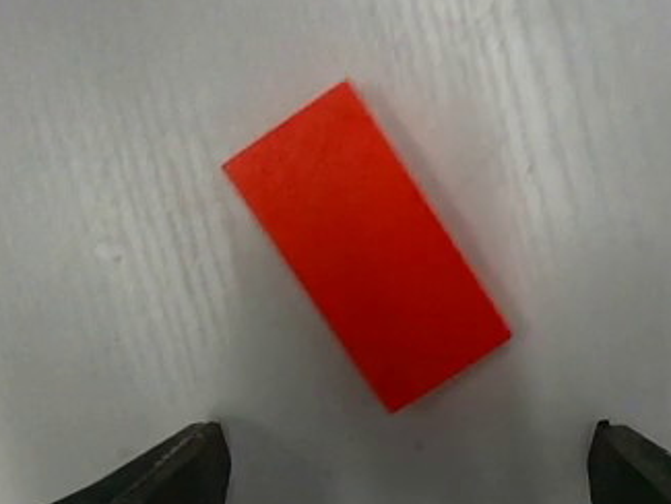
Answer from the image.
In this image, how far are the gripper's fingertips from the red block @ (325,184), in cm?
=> Estimated at 5 cm.
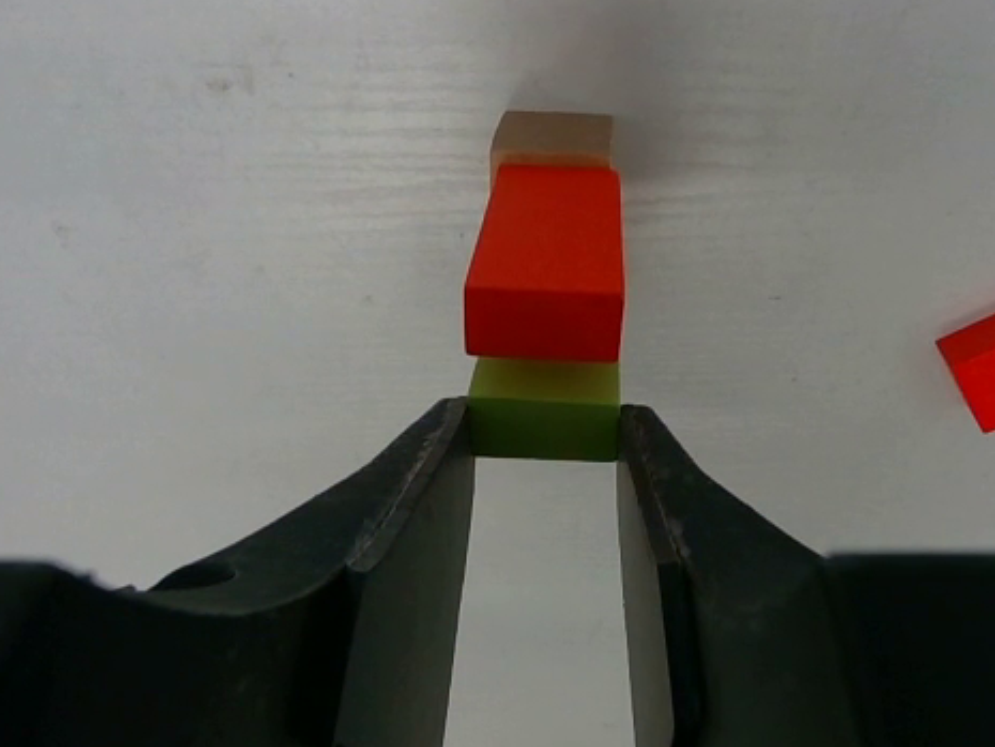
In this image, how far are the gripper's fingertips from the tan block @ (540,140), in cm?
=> Estimated at 6 cm.
